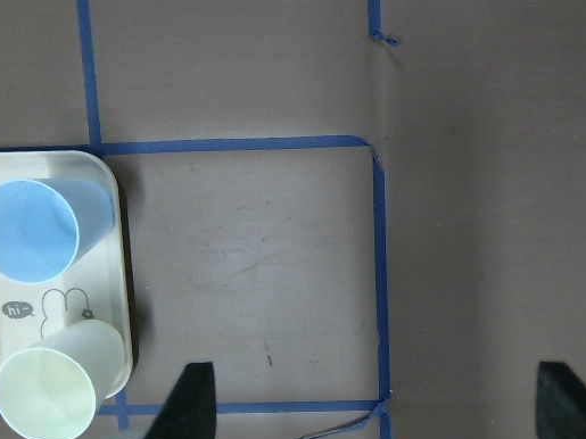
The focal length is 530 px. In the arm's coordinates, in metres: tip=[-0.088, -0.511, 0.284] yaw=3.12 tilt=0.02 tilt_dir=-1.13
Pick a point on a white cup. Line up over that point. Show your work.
White cup: at (52, 386)
Spot straight below the gripper: (360, 217)
Gap right in the picture ≈ -0.265 m
Gap up in the picture ≈ -0.139 m
Picture right, in the arm's axes = (cos(yaw), sin(yaw)) = (cos(3.12), sin(3.12)) = (-1.000, 0.022)
Picture up, in the arm's axes = (-sin(yaw), cos(yaw)) = (-0.022, -1.000)
Move = gap right × picture right + gap up × picture up = -0.265 × (-1.000, 0.022) + (-0.139) × (-0.022, -1.000) = (0.268, 0.133) m
Goal = tip + move = (-0.088, -0.511) + (0.268, 0.133) = (0.180, -0.378) m
Length of the move = √(0.268² + 0.133²) = 0.299 m
Lined up before moving (within 0.02 m)? 0.299 ≥ 0.02, so no
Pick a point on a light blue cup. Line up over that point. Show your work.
Light blue cup: at (36, 225)
Spot straight below the gripper: (360, 217)
Gap right in the picture ≈ -0.267 m
Gap up in the picture ≈ 0.001 m
Picture right, in the arm's axes = (cos(yaw), sin(yaw)) = (cos(3.12), sin(3.12)) = (-1.000, 0.022)
Picture up, in the arm's axes = (-sin(yaw), cos(yaw)) = (-0.022, -1.000)
Move = gap right × picture right + gap up × picture up = -0.267 × (-1.000, 0.022) + 0.001 × (-0.022, -1.000) = (0.267, -0.007) m
Goal = tip + move = (-0.088, -0.511) + (0.267, -0.007) = (0.179, -0.518) m
Length of the move = √(0.267² + (-0.007)²) = 0.267 m
Lined up before moving (within 0.02 m)? 0.267 ≥ 0.02, so no
